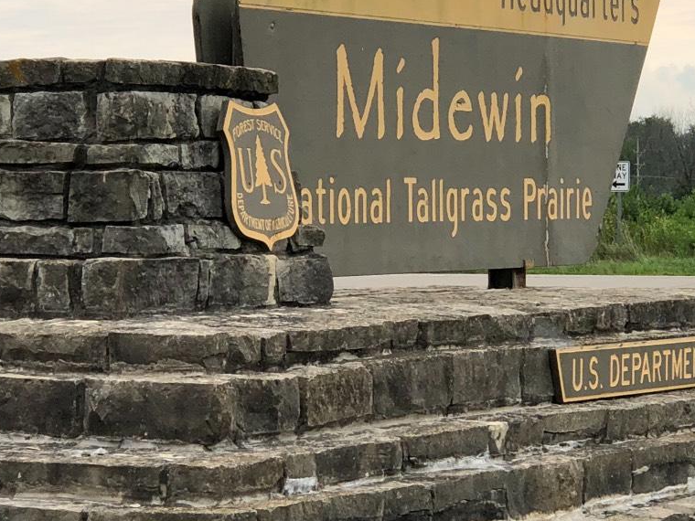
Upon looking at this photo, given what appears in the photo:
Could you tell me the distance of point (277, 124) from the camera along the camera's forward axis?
7306 millimetres

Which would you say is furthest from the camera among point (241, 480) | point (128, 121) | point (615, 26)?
point (615, 26)

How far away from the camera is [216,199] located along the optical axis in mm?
7060

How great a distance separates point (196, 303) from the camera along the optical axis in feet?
22.5

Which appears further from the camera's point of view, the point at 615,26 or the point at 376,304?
the point at 615,26

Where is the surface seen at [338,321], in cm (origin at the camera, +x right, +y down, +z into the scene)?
(-3, 23, 678)

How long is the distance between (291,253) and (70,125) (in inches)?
43.7

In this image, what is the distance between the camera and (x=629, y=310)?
8210 mm

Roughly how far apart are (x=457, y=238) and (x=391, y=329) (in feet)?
6.61

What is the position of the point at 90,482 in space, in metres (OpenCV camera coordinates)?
(-0.85, 0.74, 5.85)

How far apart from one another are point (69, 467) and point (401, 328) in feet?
5.27

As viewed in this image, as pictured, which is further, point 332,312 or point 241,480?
point 332,312

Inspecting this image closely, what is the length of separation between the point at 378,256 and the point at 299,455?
245cm

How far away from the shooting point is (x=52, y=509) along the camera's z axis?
5776mm

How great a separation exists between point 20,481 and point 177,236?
51.3 inches

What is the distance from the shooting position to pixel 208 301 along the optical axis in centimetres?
692

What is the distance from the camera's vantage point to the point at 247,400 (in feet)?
19.9

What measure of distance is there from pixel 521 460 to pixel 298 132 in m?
1.87

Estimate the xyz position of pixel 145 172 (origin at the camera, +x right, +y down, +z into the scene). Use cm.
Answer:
(-77, -34, 679)

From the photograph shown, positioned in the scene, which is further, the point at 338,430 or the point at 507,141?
the point at 507,141

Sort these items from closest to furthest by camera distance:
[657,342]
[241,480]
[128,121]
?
[241,480], [128,121], [657,342]

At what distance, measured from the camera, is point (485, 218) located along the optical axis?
8.99 meters

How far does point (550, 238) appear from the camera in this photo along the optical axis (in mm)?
9376
